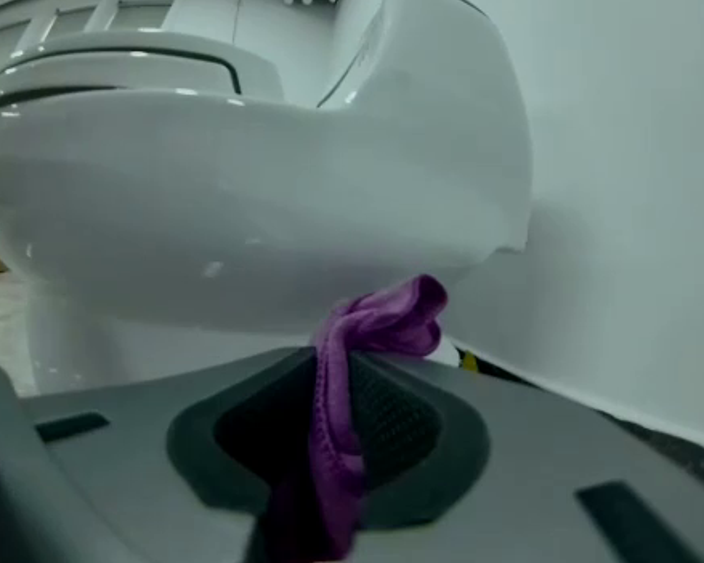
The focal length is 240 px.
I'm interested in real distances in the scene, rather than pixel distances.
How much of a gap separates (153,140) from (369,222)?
134mm

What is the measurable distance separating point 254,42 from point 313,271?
235.3cm

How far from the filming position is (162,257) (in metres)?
0.11

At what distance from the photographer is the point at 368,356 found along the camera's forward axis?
0.10 metres

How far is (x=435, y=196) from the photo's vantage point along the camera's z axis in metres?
0.15

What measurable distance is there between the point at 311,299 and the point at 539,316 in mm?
397

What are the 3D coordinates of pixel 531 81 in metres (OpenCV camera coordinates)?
(0.348, -0.345, 0.294)

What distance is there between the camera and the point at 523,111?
180 mm

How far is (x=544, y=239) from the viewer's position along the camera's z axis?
1.126 ft

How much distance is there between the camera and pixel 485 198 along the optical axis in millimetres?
168

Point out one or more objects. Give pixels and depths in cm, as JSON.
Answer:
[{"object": "toilet bowl", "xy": [242, 204], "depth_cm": 11.5}, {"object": "purple cloth", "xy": [334, 421], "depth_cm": 10.6}]

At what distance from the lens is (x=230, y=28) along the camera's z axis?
1.16 m

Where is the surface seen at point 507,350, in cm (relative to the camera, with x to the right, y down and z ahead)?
(28.2, 13.5, 41.3)

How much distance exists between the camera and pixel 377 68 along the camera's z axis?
0.412 ft

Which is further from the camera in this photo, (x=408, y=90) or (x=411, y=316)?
(x=408, y=90)

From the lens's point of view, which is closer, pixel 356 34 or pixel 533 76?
pixel 533 76

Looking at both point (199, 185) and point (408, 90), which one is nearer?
point (199, 185)
